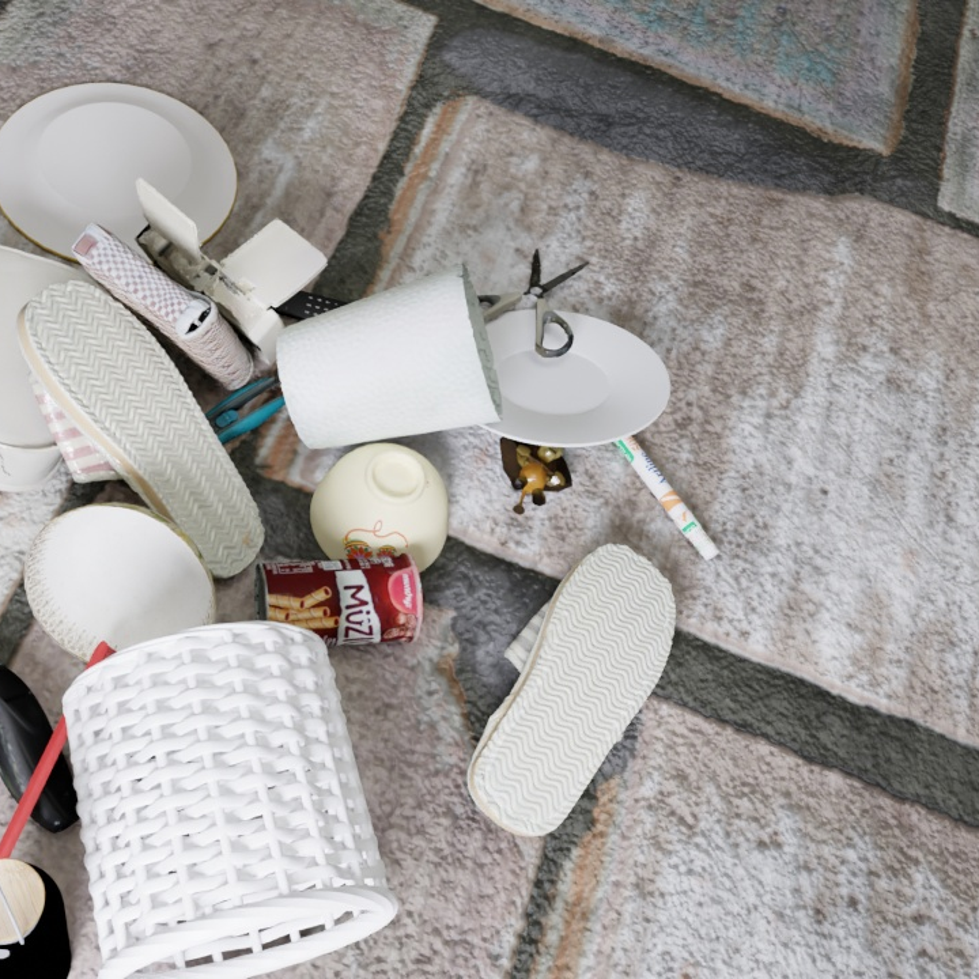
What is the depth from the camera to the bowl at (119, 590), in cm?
93.0
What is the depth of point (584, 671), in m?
0.957
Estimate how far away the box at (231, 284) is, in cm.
103.2
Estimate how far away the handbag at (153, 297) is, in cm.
100.9
